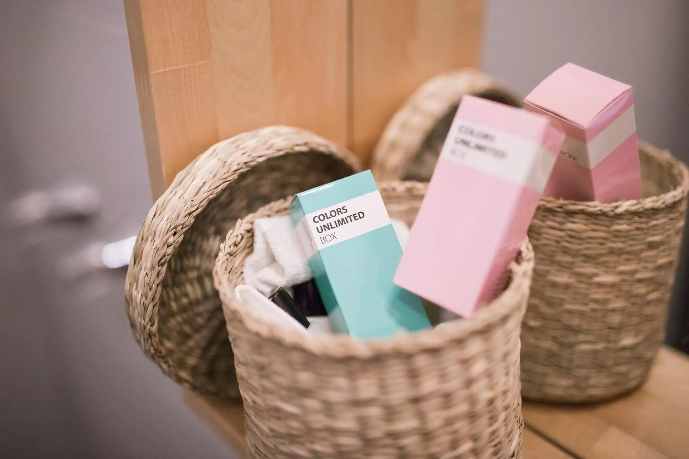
real length of the woven basket rim located at (375, 345)?
0.160m
Determine whether the teal product box located at (356, 258) is narrower than 0.1m.
yes
How much length does the pink product box located at (479, 205) have?
0.120m
Does the pink product box located at (479, 205) surpass 0.03m in width?
yes
Report the depth value at the teal product box located at (356, 258).
0.494m
What is the longest measurement of the basket lid located at (198, 238)?
0.193m
Along the viewing direction, how far away is the woven basket rim located at (375, 345)?
0.400m
